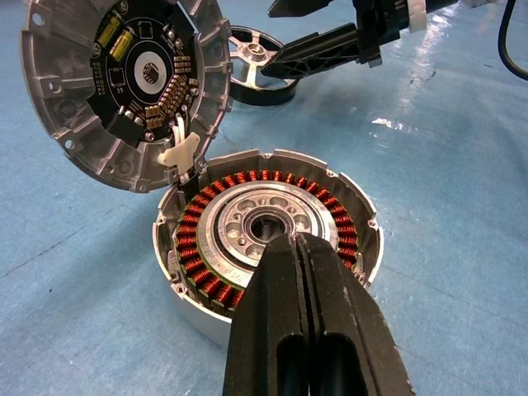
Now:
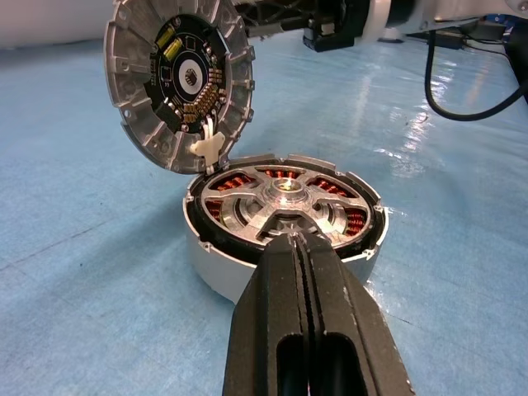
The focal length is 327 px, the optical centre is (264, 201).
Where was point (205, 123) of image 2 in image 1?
[175, 124]
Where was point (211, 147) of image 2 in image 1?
[184, 153]
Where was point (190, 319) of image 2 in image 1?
[170, 353]
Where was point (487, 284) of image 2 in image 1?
[483, 294]
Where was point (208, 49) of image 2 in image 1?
[170, 32]
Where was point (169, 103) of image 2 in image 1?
[126, 112]
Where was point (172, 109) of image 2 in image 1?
[129, 118]
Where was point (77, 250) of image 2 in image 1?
[46, 271]
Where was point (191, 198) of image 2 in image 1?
[163, 218]
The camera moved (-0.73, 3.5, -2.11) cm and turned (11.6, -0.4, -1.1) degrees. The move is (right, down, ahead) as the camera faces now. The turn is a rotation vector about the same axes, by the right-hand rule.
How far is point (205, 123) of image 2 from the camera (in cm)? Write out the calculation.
Same point in image 1: (175, 124)
Lens distortion: small
Without the rotation = (175, 124) rotated by (-11.6, 0.4, 1.1) degrees = (181, 190)
Disparity in y = 190 - 123 = 67 px
Pixels from centre = 190 - 201 = -11 px
Depth = (focal length · move down - pixels from centre · move ahead) / disparity = (327 · 3.5 - (-11) · (-2.11)) / 67 = (1144.5 - 23.21) / 67 = 1121.29 / 67 = 16.7 cm
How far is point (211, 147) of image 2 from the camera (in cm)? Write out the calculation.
Same point in image 1: (184, 153)
Lens distortion: small
Without the rotation = (184, 153) rotated by (-11.6, 0.4, 1.1) degrees = (187, 218)
Disparity in y = 218 - 147 = 71 px
Pixels from centre = 218 - 201 = 17 px
Depth = (focal length · move down - pixels from centre · move ahead) / disparity = (327 · 3.5 - 17 · (-2.11)) / 71 = (1144.5 - (-35.87)) / 71 = 1180.37 / 71 = 16.6 cm
